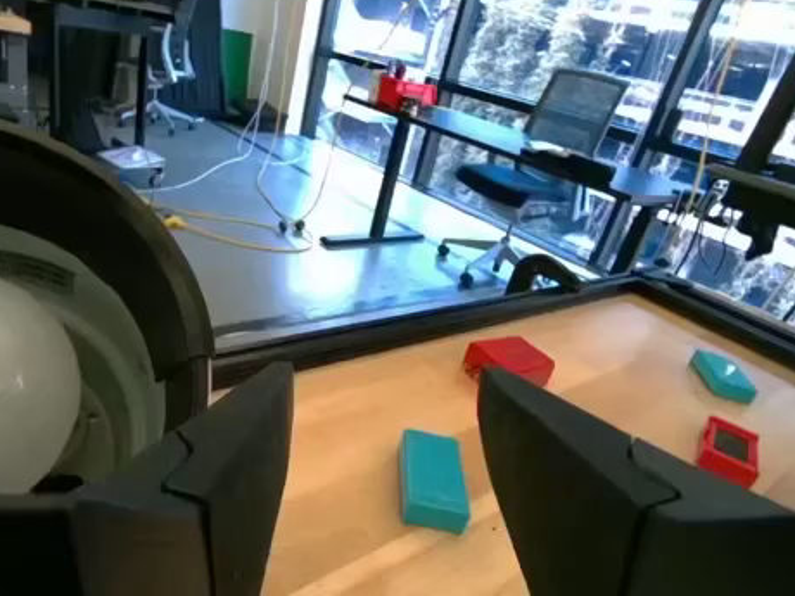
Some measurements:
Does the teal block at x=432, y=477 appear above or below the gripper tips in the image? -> below
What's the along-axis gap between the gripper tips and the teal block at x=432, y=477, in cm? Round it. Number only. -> 16
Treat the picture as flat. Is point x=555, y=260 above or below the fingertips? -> above
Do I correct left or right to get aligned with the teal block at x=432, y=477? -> right
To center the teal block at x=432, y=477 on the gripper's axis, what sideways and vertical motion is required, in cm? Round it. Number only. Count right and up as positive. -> +5, -15
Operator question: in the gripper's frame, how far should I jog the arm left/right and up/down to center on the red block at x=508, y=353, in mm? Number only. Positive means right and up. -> +130, -144
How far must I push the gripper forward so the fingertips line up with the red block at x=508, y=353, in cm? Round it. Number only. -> 31
